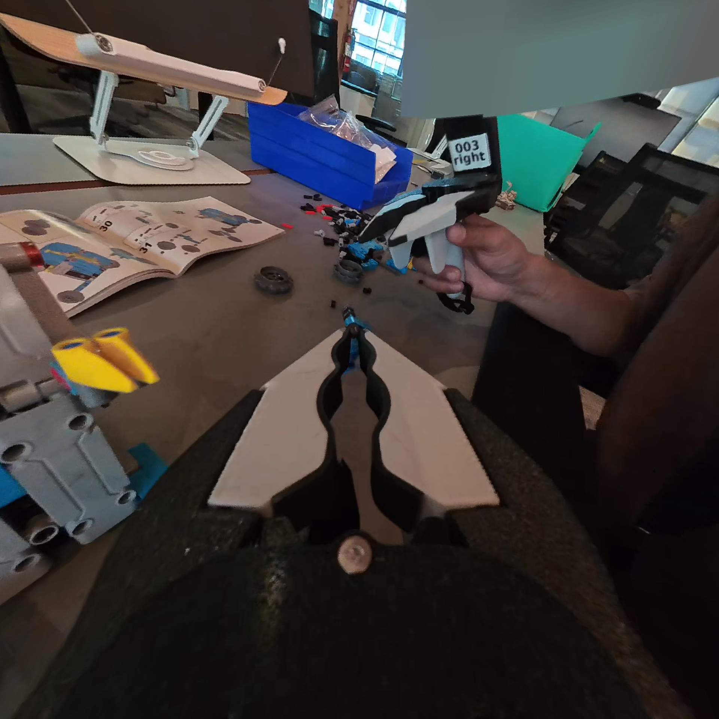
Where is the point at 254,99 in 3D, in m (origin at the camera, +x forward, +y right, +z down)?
(0.438, -0.153, -0.377)

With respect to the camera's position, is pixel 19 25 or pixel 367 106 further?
pixel 367 106

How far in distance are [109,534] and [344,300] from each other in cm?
27.0

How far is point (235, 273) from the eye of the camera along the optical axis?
31.9cm

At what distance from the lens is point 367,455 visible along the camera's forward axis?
0.209m

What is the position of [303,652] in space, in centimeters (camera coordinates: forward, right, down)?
(4.1, -0.8, 4.0)

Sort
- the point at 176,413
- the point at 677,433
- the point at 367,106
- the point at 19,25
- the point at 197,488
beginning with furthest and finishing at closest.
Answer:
the point at 367,106 → the point at 19,25 → the point at 677,433 → the point at 176,413 → the point at 197,488

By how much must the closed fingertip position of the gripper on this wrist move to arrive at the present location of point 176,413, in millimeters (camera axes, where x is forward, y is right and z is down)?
(39, -116, 49)

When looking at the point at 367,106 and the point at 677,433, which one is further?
the point at 367,106

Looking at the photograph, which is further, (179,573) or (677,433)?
(677,433)

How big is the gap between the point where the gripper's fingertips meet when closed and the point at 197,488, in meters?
0.103

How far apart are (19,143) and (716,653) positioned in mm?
817

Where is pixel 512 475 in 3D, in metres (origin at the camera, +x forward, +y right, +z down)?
(0.069, 0.035, 0.027)

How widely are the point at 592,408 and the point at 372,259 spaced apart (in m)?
0.332

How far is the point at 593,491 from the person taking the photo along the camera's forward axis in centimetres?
21.5

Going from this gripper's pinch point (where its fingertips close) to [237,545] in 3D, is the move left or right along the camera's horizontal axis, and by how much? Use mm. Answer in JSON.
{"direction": "left", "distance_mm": 23}

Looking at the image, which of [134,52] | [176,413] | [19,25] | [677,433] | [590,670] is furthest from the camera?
[134,52]

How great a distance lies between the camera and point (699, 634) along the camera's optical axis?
7.12 inches

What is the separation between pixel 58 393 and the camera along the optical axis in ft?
0.317

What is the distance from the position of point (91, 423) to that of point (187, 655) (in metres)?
0.100

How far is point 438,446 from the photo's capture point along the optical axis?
76mm

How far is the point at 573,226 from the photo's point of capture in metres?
1.303

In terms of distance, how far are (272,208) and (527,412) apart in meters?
0.455

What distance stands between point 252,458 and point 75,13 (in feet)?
1.540

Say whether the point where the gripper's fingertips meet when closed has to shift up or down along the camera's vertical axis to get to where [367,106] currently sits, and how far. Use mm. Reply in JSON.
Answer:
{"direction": "up", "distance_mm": 3859}

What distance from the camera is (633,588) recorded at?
208 mm

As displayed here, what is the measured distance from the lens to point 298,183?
610mm
